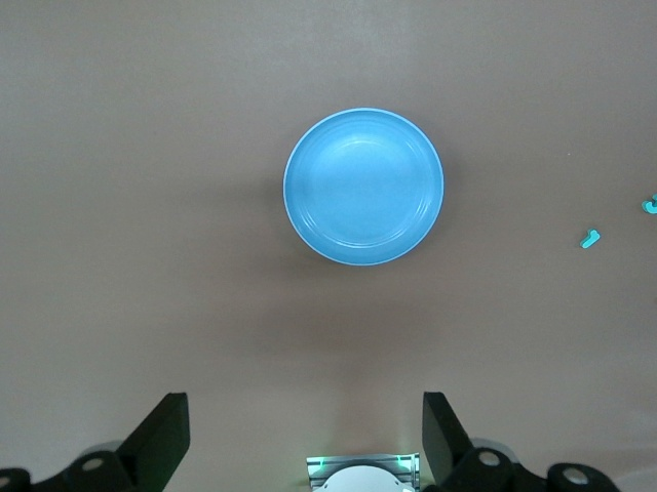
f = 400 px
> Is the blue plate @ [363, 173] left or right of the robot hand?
Right
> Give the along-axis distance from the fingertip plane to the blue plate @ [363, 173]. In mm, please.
350 mm
